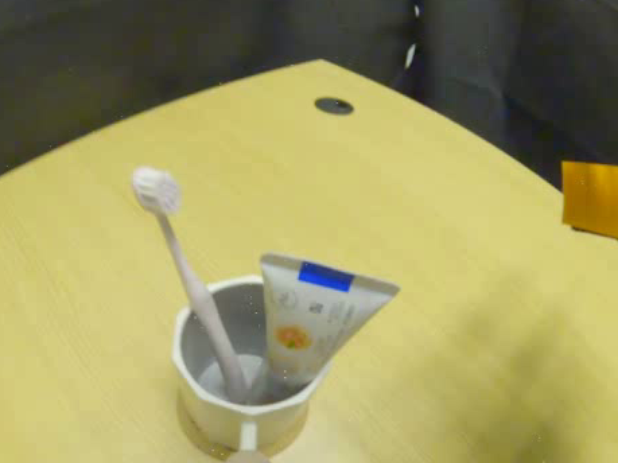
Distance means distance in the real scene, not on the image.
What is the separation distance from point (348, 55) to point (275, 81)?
0.307m

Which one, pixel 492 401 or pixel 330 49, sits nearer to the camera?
pixel 492 401

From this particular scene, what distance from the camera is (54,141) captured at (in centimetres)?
54.1

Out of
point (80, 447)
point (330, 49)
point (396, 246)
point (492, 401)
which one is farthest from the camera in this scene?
point (330, 49)

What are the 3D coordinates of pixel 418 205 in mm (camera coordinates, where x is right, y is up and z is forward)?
(132, 39, 503)

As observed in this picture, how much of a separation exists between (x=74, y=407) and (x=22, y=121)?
0.457 meters

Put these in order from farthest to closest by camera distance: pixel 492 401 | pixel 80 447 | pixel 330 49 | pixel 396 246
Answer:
pixel 330 49, pixel 396 246, pixel 492 401, pixel 80 447

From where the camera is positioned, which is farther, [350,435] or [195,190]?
[195,190]

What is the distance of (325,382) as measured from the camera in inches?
13.09

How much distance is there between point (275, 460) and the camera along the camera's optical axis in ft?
0.914

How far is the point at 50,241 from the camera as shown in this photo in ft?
1.262

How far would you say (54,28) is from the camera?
44.2 centimetres

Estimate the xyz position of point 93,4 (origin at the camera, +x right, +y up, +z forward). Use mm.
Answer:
(-251, 375, 462)

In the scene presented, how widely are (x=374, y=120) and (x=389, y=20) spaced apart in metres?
0.471

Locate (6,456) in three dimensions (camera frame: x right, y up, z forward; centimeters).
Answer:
(-22.8, -19.9, 22.6)

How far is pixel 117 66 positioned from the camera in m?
0.551

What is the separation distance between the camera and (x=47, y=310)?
330mm

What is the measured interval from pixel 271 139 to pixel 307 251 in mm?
204

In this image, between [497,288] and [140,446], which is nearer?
[140,446]

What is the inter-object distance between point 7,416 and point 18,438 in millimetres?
25

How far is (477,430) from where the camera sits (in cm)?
32.4

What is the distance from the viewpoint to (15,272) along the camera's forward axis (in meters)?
0.351

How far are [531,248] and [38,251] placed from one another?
57.5cm
